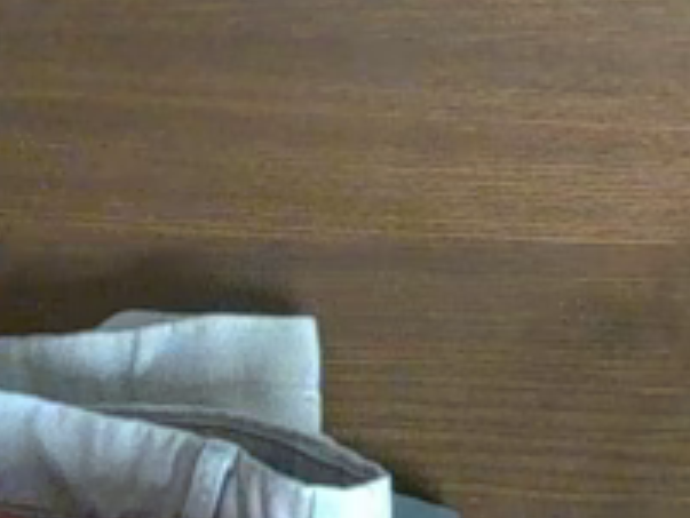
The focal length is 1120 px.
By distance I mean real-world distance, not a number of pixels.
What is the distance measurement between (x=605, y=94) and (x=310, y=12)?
0.132m

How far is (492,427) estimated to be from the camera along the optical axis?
0.439 m

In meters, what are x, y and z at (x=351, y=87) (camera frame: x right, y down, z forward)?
(0.005, -0.072, 0.490)

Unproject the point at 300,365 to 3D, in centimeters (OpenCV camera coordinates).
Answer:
(-1.4, 4.0, 43.7)

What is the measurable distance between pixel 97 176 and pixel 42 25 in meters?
0.074

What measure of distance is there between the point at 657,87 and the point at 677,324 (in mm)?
103

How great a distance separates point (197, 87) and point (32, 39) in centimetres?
7.4

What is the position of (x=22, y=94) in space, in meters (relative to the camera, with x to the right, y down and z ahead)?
(-0.128, -0.068, 0.520)

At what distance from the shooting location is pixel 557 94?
1.538ft

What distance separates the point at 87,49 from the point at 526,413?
244 millimetres

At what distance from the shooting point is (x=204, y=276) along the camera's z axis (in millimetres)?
481

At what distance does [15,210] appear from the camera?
507mm

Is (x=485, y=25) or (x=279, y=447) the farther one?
(x=485, y=25)

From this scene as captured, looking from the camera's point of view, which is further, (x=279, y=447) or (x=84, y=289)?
(x=84, y=289)

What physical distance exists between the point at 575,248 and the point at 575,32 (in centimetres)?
9.6

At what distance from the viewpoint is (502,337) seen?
0.447 metres

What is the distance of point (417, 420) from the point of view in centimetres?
44.6

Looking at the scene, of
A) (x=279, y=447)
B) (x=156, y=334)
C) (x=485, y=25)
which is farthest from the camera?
(x=485, y=25)

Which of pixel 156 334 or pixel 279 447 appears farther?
pixel 156 334

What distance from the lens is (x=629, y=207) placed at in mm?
449

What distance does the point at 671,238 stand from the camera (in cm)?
44.2

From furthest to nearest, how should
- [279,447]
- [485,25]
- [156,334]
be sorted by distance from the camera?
[485,25] → [156,334] → [279,447]

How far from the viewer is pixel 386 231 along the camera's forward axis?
46.9 centimetres
